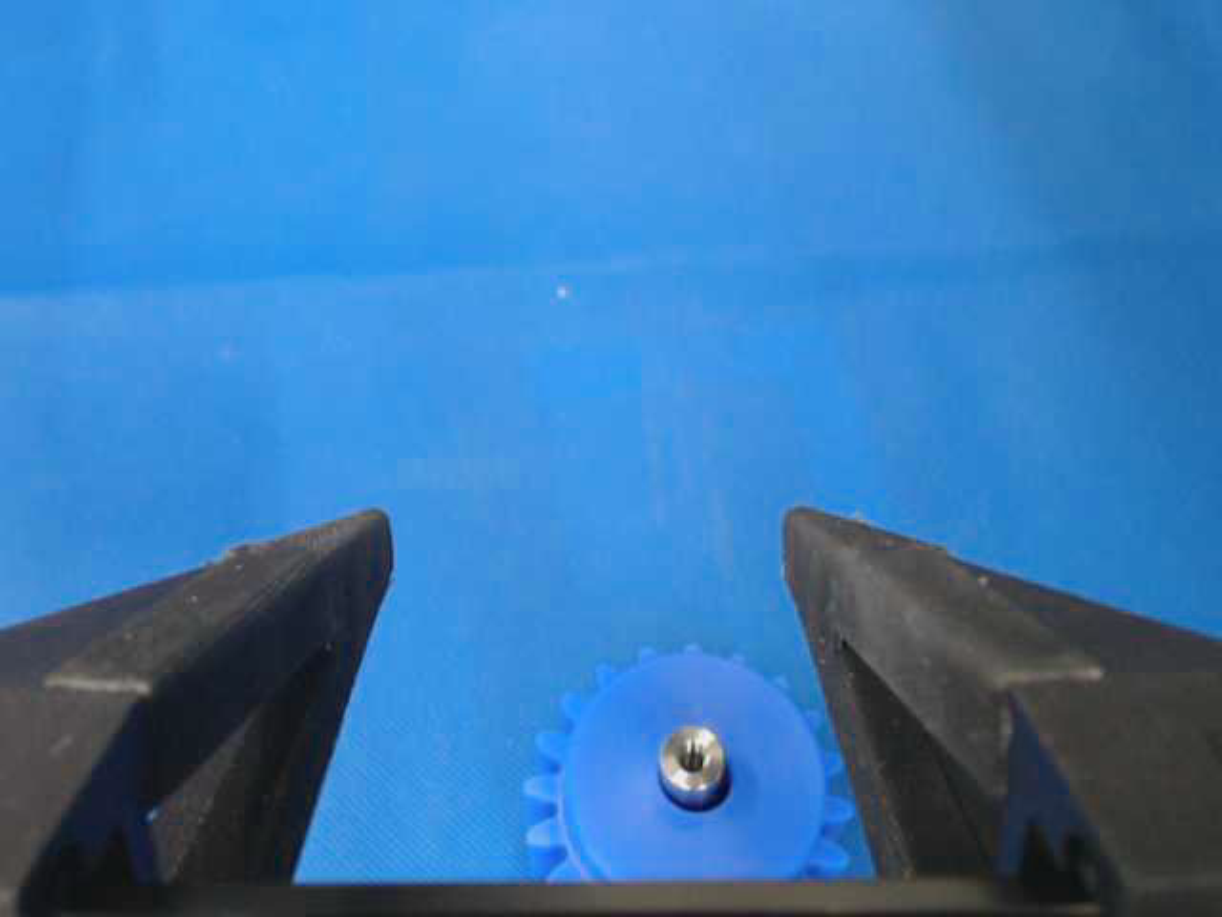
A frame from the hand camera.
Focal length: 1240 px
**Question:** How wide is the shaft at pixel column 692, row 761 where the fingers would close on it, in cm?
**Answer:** About 1.2 centimeters, judging by the image.

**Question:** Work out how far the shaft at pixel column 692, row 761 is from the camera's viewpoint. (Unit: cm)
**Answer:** It's 22.2 centimeters away.

